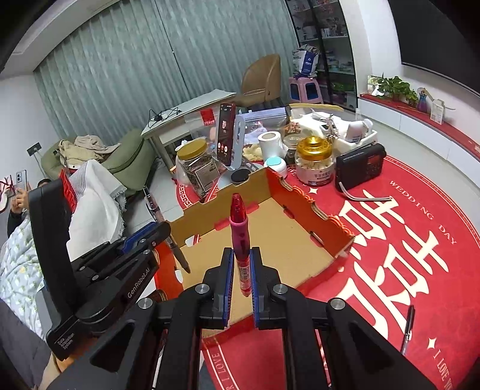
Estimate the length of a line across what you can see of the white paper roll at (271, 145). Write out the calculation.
Physical size ≈ 6.1 cm
Opposite edges: (260, 148), (282, 143)
Apparent size = √((282 − 260)² + (148 − 143)²) = 23 px
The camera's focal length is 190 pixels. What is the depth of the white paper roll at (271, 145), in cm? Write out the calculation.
Distance from the camera = focal length × physical size ÷ apparent size = 190 × 6.1 ÷ 23 = 50.4 cm
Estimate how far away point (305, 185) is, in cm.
45.0
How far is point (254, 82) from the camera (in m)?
1.545
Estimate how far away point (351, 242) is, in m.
0.217
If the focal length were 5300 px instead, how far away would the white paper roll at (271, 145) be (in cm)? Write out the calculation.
Distance from the camera = focal length × physical size ÷ apparent size = 5300 × 6.1 ÷ 23 = 1405.7 cm
